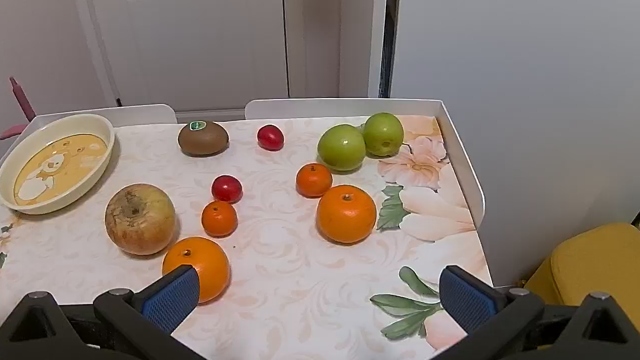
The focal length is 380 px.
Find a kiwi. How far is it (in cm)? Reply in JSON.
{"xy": [201, 137], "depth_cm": 44.0}
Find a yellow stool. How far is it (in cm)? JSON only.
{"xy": [612, 257], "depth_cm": 68.5}
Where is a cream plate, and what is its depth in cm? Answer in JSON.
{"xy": [81, 123], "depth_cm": 48.3}
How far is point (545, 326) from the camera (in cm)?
7.7
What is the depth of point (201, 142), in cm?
44.0
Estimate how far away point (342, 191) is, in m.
0.352
